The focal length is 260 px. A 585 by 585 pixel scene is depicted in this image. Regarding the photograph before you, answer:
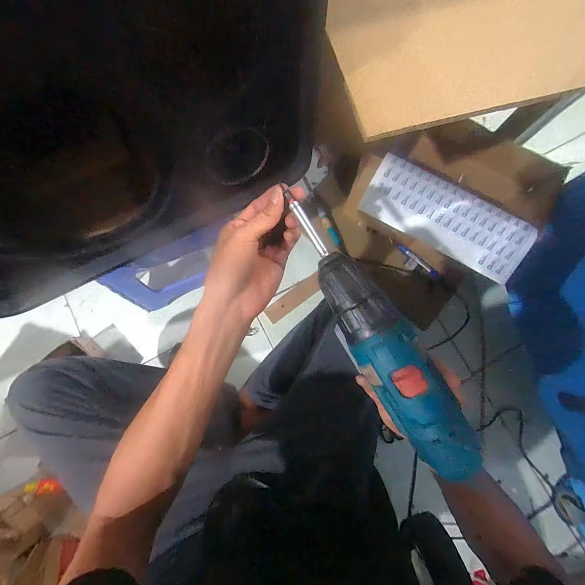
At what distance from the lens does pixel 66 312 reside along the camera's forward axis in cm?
63.7

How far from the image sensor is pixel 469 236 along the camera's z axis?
40.2 centimetres

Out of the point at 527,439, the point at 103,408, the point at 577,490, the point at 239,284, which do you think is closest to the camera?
the point at 239,284

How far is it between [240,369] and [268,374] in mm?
136

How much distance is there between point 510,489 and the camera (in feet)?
1.952

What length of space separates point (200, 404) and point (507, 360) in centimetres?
67.8

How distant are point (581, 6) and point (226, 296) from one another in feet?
1.489

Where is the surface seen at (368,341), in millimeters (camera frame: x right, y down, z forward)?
(58, 37, 195)

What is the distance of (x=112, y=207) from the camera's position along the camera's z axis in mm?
345

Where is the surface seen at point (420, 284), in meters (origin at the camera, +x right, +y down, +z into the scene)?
(0.282, -0.018, 0.570)

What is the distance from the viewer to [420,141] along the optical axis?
50.3 cm

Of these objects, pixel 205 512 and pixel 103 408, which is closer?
pixel 205 512

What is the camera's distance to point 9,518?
1.556 ft

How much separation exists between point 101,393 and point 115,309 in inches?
13.76

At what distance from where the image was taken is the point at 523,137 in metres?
0.567

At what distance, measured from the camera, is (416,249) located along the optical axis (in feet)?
1.877

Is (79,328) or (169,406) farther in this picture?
(79,328)

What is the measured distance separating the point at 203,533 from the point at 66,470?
21.5 centimetres

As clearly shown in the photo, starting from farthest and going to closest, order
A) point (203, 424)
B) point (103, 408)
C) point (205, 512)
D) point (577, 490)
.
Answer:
1. point (577, 490)
2. point (103, 408)
3. point (205, 512)
4. point (203, 424)

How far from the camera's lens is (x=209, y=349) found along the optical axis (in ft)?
0.798

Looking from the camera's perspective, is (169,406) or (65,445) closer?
(169,406)

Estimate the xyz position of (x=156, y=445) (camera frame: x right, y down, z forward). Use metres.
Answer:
(-0.130, 0.146, 0.247)

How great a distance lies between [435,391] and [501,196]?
0.554 m
